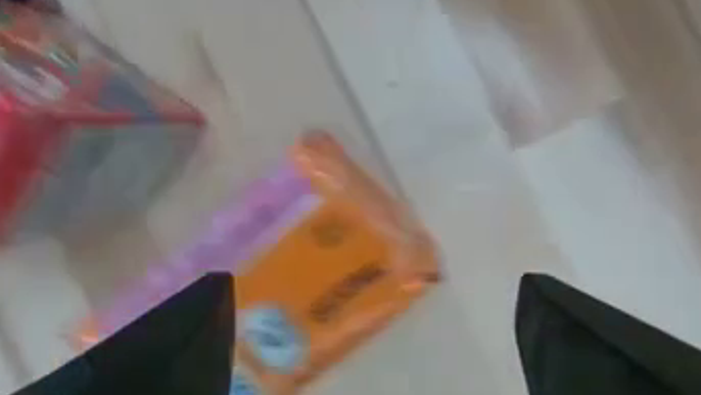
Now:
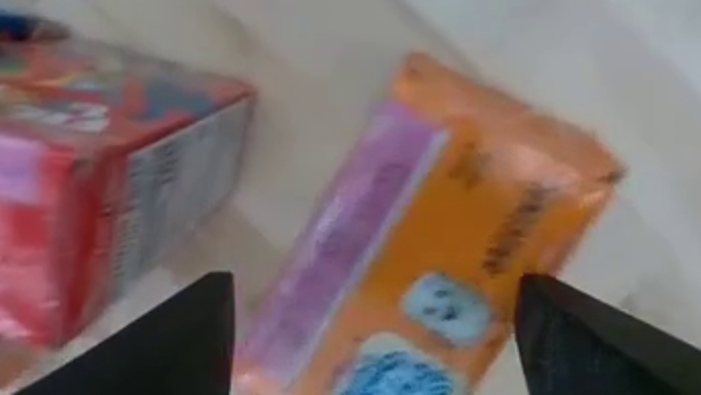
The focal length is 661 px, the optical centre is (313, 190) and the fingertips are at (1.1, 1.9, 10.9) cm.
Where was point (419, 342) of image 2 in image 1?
[240, 356]
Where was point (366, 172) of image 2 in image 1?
[246, 208]
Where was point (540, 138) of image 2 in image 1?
[390, 228]
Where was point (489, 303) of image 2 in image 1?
[304, 344]
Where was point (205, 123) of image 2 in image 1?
[145, 129]
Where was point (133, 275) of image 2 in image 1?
[30, 233]
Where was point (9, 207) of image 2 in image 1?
out of view
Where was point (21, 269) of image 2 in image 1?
out of view
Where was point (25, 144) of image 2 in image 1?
out of view
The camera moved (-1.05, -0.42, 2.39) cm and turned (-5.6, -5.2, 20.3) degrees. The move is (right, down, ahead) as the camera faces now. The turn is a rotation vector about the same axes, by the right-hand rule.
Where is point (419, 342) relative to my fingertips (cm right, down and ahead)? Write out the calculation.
In image 1: (240, 356)
Lens distortion: small
Corrected for the turn = (240, 356) rotated by (5.6, 5.2, -20.3) degrees = (349, 294)
Shift in x = 349 - 419 = -70 px
Pixels from centre = 349 - 313 = 36 px
Depth = (focal length * move right - pixels from centre * move ahead) / shift = (661 * (-1.05) - 36 * 2.39) / (-70) = (-694.05 - 86.04) / (-70) = -780.09 / (-70) = 11.1 cm
Right of the camera = (x - centre x) * depth / focal length = (419 - 313) * 11.1 / 661 = 1.8 cm
Down from the camera = (y - centre y) * depth / focal length = (342 - 190) * 11.1 / 661 = 2.6 cm
Offset = (right, down, depth) - fingertips = (1.8, 2.6, 11.1) - (1.1, 1.9, 10.9) = (0.7, 0.7, 0.2) cm
Between the fingers? yes
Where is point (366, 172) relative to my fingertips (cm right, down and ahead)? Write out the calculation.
In image 1: (246, 208)
Lens distortion: small
Corrected for the turn = (246, 208) rotated by (5.6, 5.2, -20.3) degrees = (304, 156)
Shift in x = 304 - 366 = -62 px
Pixels from centre = 304 - 313 = -9 px
Depth = (focal length * move right - pixels from centre * move ahead) / shift = (661 * (-1.05) - (-9) * 2.39) / (-62) = (-694.05 - (-21.51)) / (-62) = -672.54 / (-62) = 10.8 cm
Right of the camera = (x - centre x) * depth / focal length = (366 - 313) * 10.8 / 661 = 0.9 cm
Down from the camera = (y - centre y) * depth / focal length = (172 - 190) * 10.8 / 661 = -0.3 cm
Offset = (right, down, depth) - fingertips = (0.9, -0.3, 10.8) - (1.1, 1.9, 10.9) = (-0.2, -2.2, -0.1) cm
Between the fingers? no
